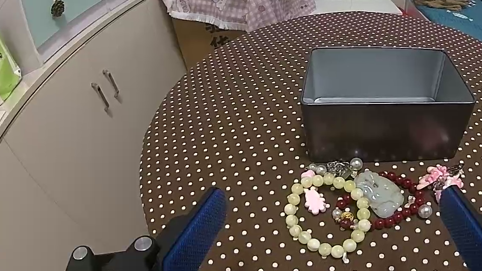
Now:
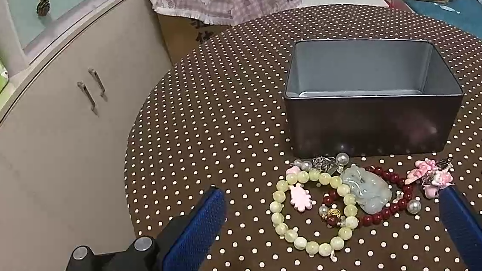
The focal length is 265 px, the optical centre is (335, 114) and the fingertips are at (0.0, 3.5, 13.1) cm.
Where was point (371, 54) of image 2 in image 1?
[385, 61]
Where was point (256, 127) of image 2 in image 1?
[272, 131]
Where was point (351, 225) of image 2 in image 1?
[363, 227]
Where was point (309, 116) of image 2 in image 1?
[324, 121]
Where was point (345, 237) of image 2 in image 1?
[358, 240]
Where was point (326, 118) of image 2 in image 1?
[341, 123]
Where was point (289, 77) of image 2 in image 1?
[306, 83]
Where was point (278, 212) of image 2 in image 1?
[292, 214]
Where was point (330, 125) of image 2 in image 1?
[345, 131]
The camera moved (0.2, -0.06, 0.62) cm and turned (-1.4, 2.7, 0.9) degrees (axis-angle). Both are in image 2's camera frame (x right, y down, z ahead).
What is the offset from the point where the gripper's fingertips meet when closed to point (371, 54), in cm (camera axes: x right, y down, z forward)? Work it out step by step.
Same point in image 1: (385, 61)
Lens distortion: small
Without the rotation = (385, 61) rotated by (1.4, -2.7, -0.9) degrees = (372, 54)
Disparity in x = 372 − 371 = 1 px, too small to triangulate
Depth by eye ≈ 27.4 cm
Right of the camera ≈ 3.8 cm
Down from the camera ≈ -6.4 cm
Offset = (right, down, depth) − fingertips = (3.8, -6.4, 27.4) − (0.0, 3.5, 13.1) = (3.8, -9.9, 14.3) cm
Between the fingers? no
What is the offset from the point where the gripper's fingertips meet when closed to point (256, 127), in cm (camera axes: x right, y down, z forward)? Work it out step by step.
Same point in image 1: (272, 131)
Lens distortion: small
Without the rotation = (272, 131) rotated by (1.4, -2.7, -0.9) degrees = (259, 126)
Disparity in x = 259 − 256 = 3 px, too small to triangulate
Depth by eye ≈ 26.8 cm
Right of the camera ≈ -8.2 cm
Down from the camera ≈ 1.3 cm
Offset = (right, down, depth) − fingertips = (-8.2, 1.3, 26.8) − (0.0, 3.5, 13.1) = (-8.2, -2.2, 13.7) cm
Between the fingers? no
